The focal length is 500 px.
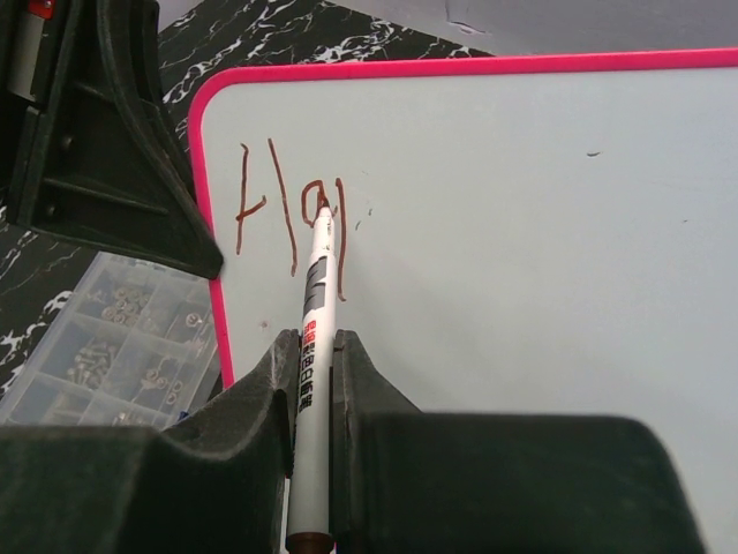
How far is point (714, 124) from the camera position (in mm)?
178

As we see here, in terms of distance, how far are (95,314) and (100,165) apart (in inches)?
8.89

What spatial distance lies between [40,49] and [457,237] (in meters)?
0.166

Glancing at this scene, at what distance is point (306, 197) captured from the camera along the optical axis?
0.688 ft

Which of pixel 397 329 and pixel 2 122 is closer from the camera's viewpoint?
pixel 2 122

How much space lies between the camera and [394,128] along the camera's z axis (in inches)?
7.67

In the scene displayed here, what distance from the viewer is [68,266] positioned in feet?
1.501

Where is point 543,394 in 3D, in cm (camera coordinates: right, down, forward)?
(7.8, 5.2, 22.6)

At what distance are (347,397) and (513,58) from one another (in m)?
0.145

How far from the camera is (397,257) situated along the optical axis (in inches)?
8.37

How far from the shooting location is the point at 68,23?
6.48 inches

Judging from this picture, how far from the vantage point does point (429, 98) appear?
18.9 cm

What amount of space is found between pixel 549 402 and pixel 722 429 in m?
0.072

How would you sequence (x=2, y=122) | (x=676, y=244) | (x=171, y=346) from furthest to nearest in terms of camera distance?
1. (x=171, y=346)
2. (x=676, y=244)
3. (x=2, y=122)

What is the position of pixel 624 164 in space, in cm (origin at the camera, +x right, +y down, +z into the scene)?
(9.3, -4.1, 18.7)

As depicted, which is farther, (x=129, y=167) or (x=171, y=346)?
(x=171, y=346)

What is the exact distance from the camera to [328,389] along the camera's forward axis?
4.77 inches
